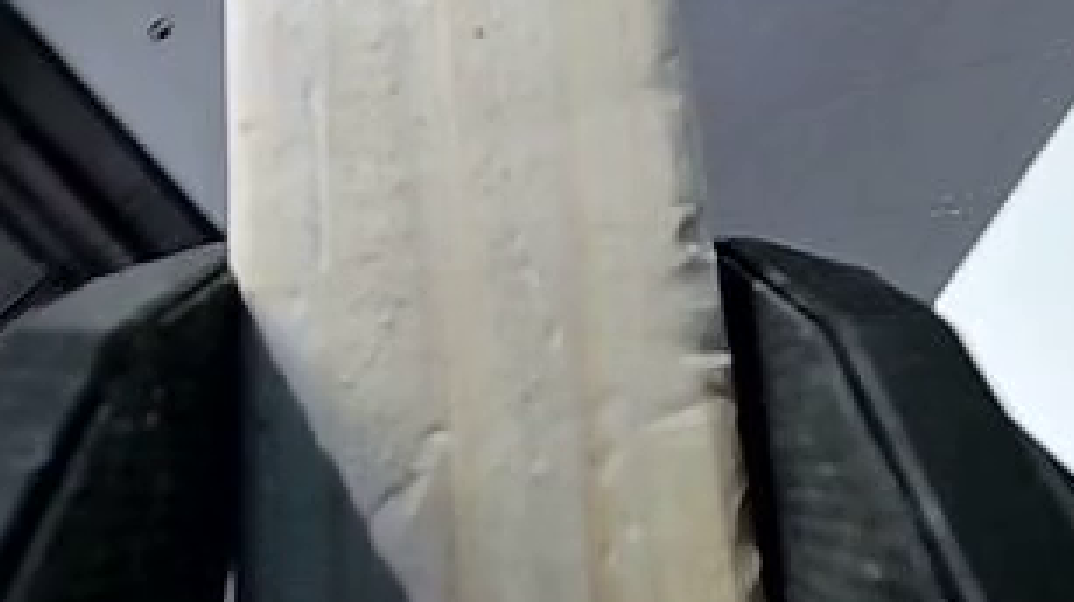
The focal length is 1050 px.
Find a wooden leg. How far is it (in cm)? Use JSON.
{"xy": [449, 68], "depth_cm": 8.8}
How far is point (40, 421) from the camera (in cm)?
6.4
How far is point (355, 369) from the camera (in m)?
0.081
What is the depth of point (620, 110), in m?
0.085
